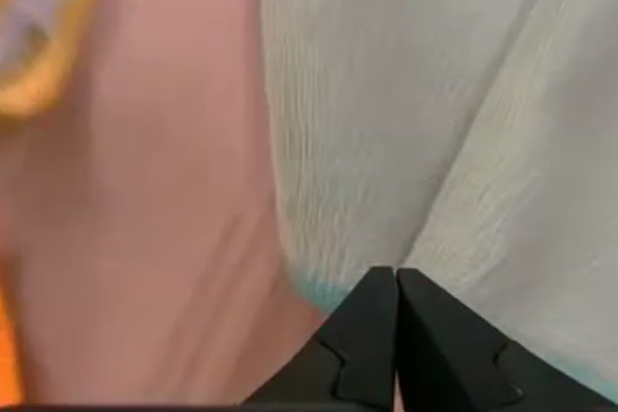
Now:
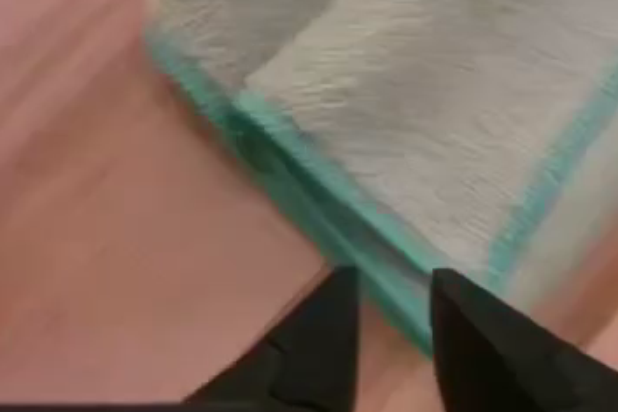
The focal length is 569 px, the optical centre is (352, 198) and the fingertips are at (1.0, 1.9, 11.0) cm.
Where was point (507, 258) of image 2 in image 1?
out of view
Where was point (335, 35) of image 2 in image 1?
[463, 219]
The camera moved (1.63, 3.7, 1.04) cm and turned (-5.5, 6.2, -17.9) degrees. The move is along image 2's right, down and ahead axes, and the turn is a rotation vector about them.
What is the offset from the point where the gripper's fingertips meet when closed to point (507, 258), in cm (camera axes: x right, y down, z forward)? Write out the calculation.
In image 1: out of view, so can't triangulate
Estimated depth ~ 16.4 cm
Right of the camera = (x - centre x) * depth / focal length = (507 - 352) * 16.4 / 569 = 4.5 cm
Down from the camera = (y - centre y) * depth / focal length = (258 - 198) * 16.4 / 569 = 1.7 cm
Offset = (right, down, depth) - fingertips = (4.5, 1.7, 16.4) - (1.0, 1.9, 11.0) = (3.5, -0.2, 5.4) cm
Would closing now pinch that exact spot? no
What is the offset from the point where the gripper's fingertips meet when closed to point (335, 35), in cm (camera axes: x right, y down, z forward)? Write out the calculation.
In image 1: (463, 219)
Lens distortion: small
Corrected for the turn = (463, 219) rotated by (5.5, -6.2, 17.9) degrees = (398, 188)
Shift in y = 188 - 35 = 153 px
Pixels from centre = 188 - 198 = -10 px
Depth = (focal length * move down - pixels from centre * move ahead) / shift = (569 * 3.7 - (-10) * 1.04) / 153 = (2105.3 - (-10.4)) / 153 = 2115.7 / 153 = 13.8 cm
Right of the camera = (x - centre x) * depth / focal length = (335 - 352) * 13.8 / 569 = -0.4 cm
Down from the camera = (y - centre y) * depth / focal length = (35 - 198) * 13.8 / 569 = -4.0 cm
Offset = (right, down, depth) - fingertips = (-0.4, -4.0, 13.8) - (1.0, 1.9, 11.0) = (-1.4, -5.9, 2.8) cm
Would closing now pinch that exact spot? no
